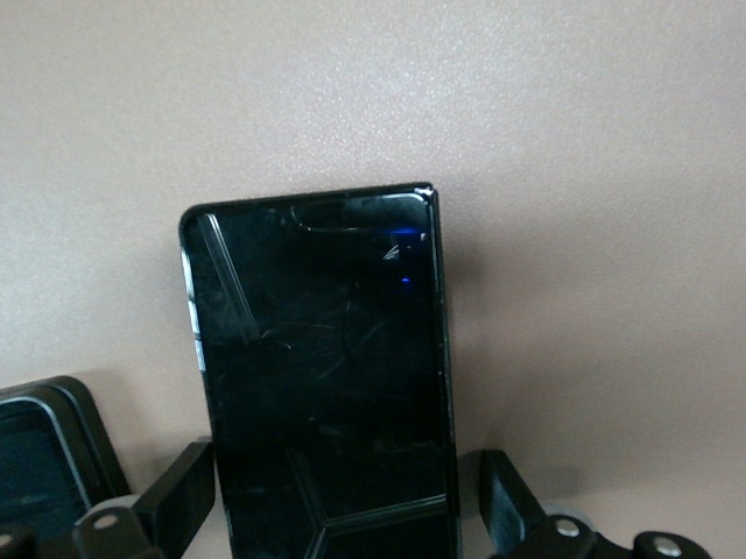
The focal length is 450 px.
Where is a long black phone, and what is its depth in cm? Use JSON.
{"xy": [321, 373], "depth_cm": 12.3}
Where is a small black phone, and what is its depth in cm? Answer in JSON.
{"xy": [47, 448], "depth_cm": 13.4}
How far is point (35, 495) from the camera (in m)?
0.14
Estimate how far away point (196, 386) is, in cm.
14.3
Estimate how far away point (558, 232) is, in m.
0.13
